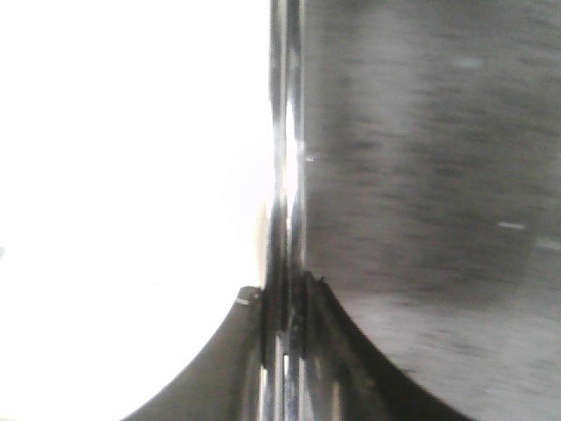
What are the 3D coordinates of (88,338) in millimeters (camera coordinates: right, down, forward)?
(-75, 54, 172)

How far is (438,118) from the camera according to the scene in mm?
145

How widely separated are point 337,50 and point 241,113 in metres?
0.04

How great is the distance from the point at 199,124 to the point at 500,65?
0.10 meters

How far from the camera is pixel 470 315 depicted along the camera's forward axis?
0.16 m

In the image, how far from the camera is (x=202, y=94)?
0.470 ft

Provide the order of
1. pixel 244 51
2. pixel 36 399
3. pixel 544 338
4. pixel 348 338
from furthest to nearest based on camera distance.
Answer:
pixel 36 399 → pixel 544 338 → pixel 244 51 → pixel 348 338

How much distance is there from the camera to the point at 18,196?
0.524 feet

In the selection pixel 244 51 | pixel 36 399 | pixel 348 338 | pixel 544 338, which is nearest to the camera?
pixel 348 338

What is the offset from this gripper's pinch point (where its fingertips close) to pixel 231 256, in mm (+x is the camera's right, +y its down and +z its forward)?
(-20, -12, 39)

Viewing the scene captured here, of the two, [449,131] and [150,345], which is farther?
[150,345]

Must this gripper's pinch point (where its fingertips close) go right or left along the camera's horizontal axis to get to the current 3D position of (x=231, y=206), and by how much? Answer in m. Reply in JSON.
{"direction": "left", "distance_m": 0.019}

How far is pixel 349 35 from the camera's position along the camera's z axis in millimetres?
140

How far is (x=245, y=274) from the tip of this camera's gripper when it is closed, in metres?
0.04

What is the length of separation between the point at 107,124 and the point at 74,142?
0.045 ft

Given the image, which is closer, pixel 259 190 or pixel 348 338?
pixel 348 338

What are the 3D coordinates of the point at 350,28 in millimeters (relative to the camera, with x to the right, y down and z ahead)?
(23, -55, 140)

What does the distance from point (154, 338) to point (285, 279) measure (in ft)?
0.25

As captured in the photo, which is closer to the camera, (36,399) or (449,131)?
(449,131)

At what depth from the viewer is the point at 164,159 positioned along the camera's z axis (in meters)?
0.15

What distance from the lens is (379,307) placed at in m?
0.16

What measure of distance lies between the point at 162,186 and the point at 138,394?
0.09 metres

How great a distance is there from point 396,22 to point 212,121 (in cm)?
6.7

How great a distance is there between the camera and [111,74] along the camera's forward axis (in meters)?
0.15

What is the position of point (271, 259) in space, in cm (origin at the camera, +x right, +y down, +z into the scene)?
(-0.2, 1.7, 12.2)

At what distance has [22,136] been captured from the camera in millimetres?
154

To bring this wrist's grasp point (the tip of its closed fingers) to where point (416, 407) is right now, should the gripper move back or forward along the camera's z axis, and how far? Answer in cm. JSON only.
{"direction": "back", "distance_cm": 5.4}
